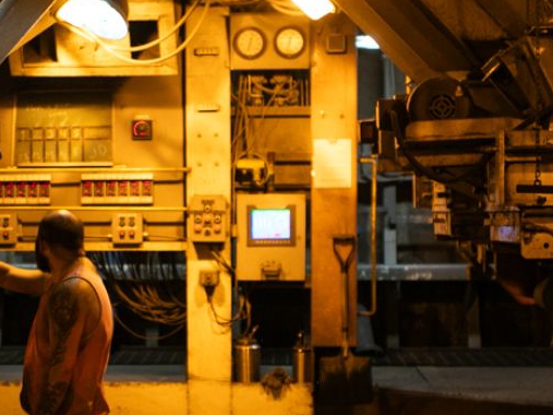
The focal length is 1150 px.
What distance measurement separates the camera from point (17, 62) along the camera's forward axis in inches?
300

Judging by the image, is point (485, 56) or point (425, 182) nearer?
point (485, 56)

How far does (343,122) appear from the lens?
25.5 feet

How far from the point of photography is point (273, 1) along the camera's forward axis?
25.1 feet

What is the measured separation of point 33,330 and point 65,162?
3.20 meters

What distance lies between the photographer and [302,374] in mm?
7583

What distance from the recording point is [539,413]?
7568 millimetres

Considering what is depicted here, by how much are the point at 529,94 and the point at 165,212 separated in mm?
3236

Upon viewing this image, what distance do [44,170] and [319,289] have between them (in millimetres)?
2040

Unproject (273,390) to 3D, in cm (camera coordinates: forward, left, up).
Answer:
(756, 2, -120)

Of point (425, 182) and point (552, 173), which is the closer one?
point (552, 173)

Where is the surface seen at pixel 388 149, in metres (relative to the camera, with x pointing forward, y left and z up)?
(6.33, -0.59, 0.31)

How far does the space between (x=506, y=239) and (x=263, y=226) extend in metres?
2.72

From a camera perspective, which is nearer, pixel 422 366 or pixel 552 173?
pixel 552 173

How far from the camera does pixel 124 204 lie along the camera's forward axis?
25.3 feet

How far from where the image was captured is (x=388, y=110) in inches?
213

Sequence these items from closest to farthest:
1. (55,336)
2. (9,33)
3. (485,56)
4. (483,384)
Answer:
(55,336), (485,56), (9,33), (483,384)

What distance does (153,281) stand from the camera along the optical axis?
9.12 metres

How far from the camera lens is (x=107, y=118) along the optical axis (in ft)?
26.0

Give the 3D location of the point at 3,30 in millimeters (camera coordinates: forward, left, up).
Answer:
(6870, 1641, 1072)

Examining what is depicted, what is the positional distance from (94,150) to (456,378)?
317 centimetres

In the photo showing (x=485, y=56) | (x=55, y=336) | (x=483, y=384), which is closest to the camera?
(x=55, y=336)

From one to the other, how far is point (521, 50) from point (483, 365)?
5.13 m
